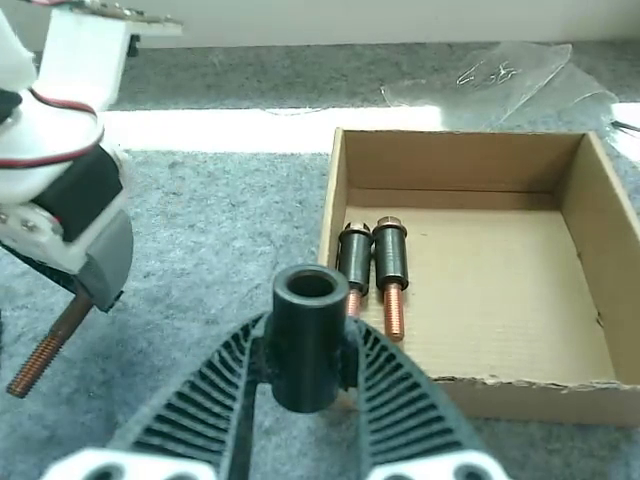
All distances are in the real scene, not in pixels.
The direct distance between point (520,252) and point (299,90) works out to 230 mm.
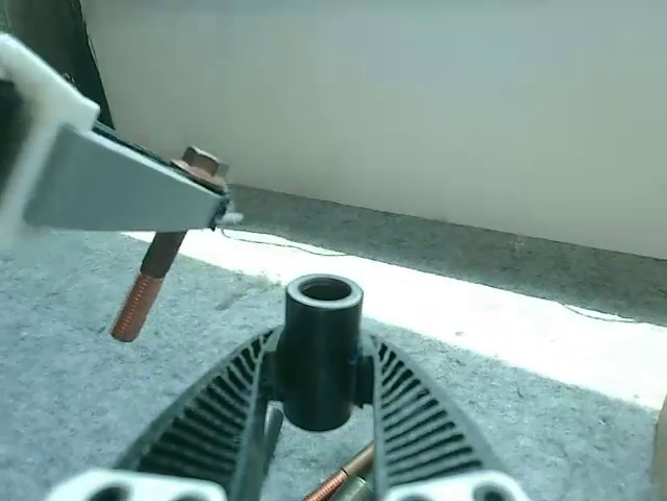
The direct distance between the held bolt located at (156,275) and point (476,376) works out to 216 mm.
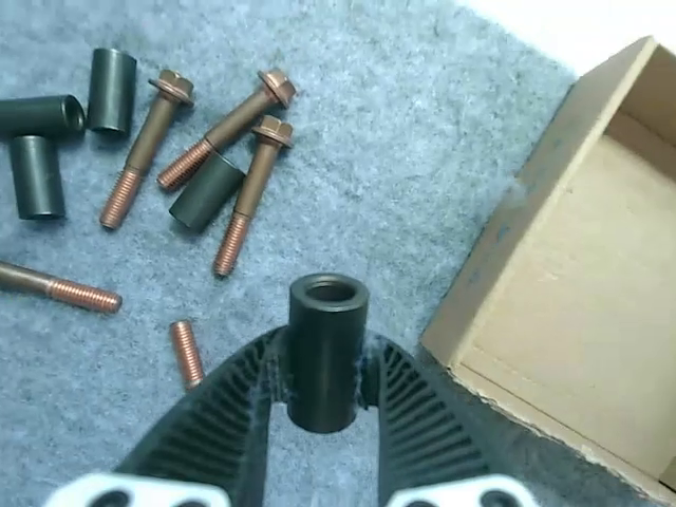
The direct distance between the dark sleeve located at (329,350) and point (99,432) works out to 168 mm.
